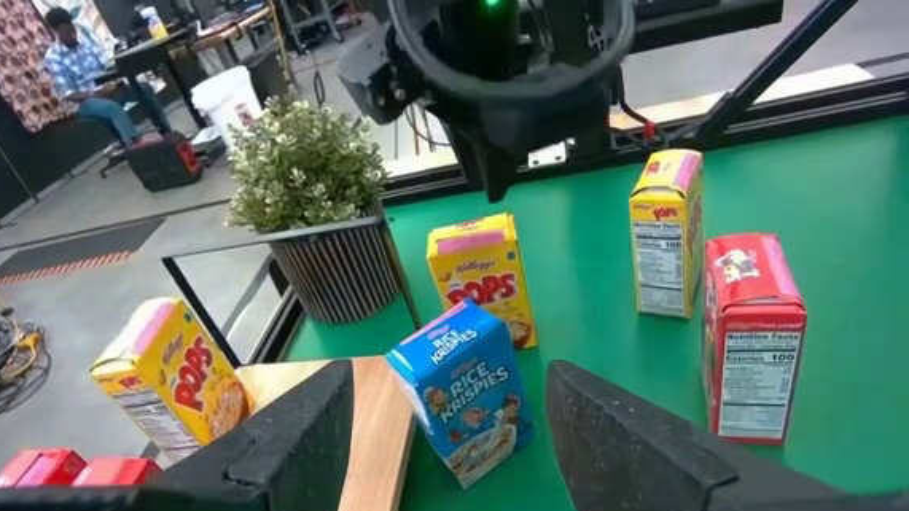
<question>To grasp the blue cereal box near (454,360), what opening width is needed?</question>
<answer>About 77 millimeters.</answer>
<question>Estimate depth: the yellow box near (475,263).</question>
<answer>About 417 millimeters.</answer>
<question>the potted plant or the blue cereal box near (454,360) nearer to camera</question>
<answer>The blue cereal box.</answer>
